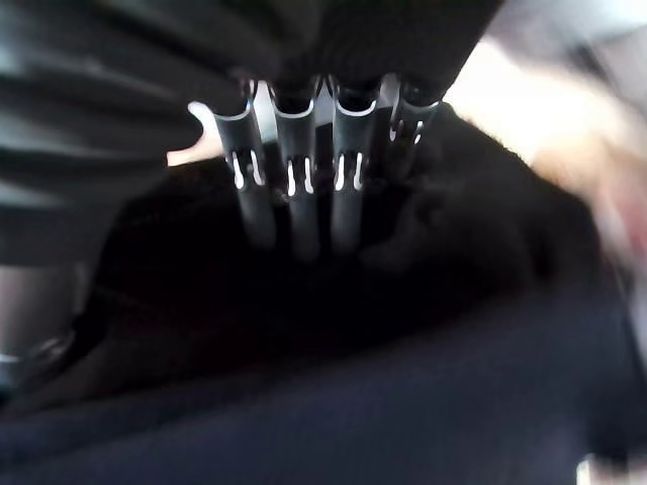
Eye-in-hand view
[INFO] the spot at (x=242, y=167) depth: 94 mm
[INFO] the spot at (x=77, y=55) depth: 49 mm
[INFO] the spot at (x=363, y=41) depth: 64 mm
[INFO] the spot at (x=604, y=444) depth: 103 mm
